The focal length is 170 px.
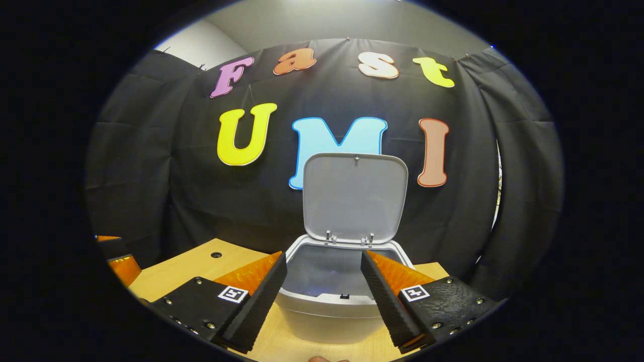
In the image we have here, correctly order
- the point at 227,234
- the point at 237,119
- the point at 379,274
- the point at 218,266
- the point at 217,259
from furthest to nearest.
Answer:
the point at 227,234
the point at 237,119
the point at 217,259
the point at 218,266
the point at 379,274

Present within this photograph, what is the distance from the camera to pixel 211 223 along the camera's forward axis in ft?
2.108

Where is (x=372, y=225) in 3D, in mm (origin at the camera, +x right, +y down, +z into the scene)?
(95, 89, 291)

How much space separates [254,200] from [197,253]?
391 mm

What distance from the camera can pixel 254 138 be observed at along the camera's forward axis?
0.567 meters

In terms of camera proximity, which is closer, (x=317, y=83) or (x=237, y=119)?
(x=317, y=83)

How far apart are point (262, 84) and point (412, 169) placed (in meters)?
0.766

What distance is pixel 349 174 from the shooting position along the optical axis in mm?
272

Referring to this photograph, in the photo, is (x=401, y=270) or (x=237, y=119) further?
(x=237, y=119)

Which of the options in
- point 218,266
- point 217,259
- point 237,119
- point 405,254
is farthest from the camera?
point 237,119

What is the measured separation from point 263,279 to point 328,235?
228 millimetres

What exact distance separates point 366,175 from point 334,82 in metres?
0.512

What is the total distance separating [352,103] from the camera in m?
0.509

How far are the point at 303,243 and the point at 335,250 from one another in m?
0.071

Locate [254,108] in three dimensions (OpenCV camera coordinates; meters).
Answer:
(-0.297, -0.378, 0.566)

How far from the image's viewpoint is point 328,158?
26.9cm

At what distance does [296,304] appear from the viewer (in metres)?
0.144

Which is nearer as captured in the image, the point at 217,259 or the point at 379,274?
the point at 379,274

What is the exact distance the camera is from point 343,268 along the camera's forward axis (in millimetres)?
305

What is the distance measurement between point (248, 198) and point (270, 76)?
64.6cm

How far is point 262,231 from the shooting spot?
602 mm

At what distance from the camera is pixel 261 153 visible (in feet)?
1.879

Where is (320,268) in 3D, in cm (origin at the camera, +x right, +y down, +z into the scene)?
(-0.6, 20.6, 30.8)
